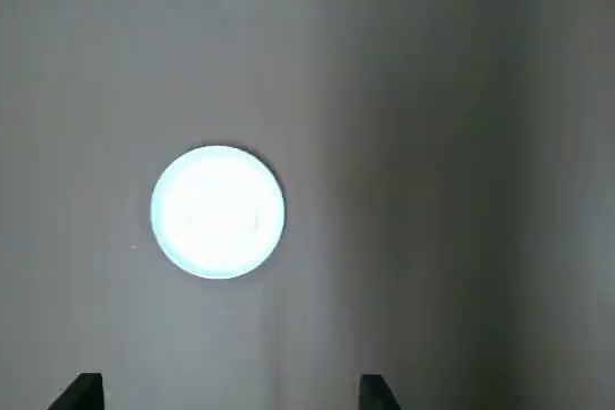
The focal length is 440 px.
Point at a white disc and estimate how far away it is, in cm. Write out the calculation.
Pixel: (218, 202)
Edge pixels: (151, 212), (285, 212)
Size in the image = 285 - 151 = 134 px
Physical size ≈ 18.9 cm
Depth = focal length · physical size / size in the image = 440 · 18.9 / 134 = 62.1 cm
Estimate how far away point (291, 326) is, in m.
0.633
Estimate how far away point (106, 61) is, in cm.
60.9
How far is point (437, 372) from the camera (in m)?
0.629
